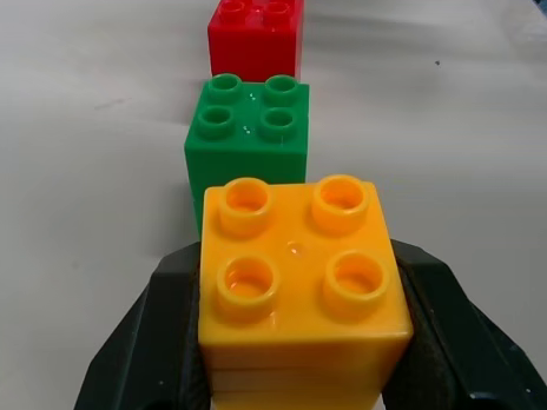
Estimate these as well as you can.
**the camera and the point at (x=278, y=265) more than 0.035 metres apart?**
yes

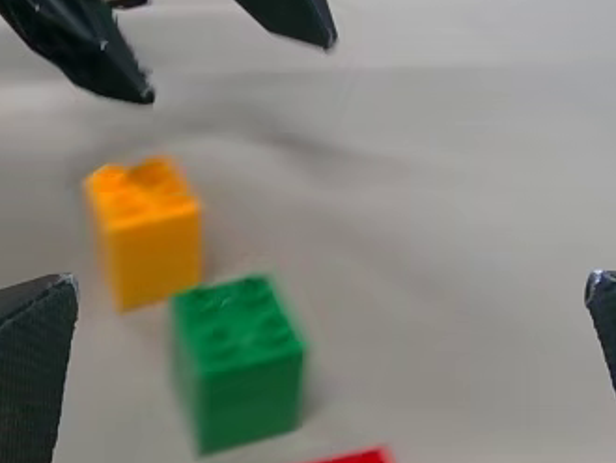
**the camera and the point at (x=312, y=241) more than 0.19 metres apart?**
yes

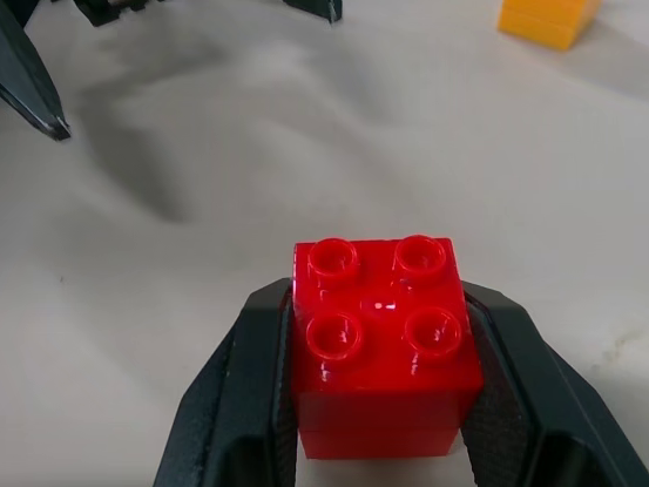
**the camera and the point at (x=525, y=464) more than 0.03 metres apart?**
yes

